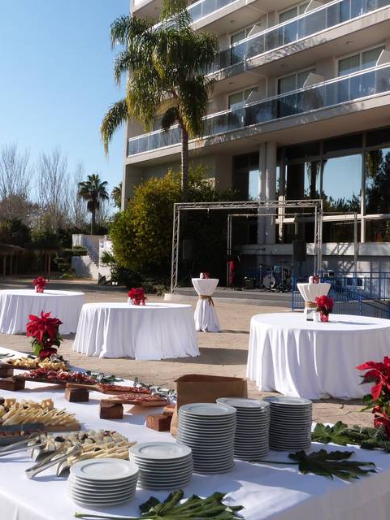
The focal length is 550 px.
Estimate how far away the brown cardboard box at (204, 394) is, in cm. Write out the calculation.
Edge pixels: (170, 424), (246, 381)
Actual size ≈ 39.2 cm
Size in pixels = √((246 - 170)² + (424 - 381)²) = 87 px
Depth = focal length · actual size / size in pixels = 550 · 39.2 / 87 = 247.8 cm
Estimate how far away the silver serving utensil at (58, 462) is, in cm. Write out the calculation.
Edge pixels: (26, 476), (82, 447)
Actual size ≈ 23.2 cm
Size in pixels = √((82 - 26)² + (476 - 447)²) = 63 px
Depth = focal length · actual size / size in pixels = 550 · 23.2 / 63 = 202.5 cm
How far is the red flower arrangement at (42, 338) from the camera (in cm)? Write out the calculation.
Edge pixels: (44, 311), (44, 359)
Actual size ≈ 34.5 cm
Size in pixels = 359 - 311 = 48 px
Depth = focal length · actual size / size in pixels = 550 · 34.5 / 48 = 395.3 cm
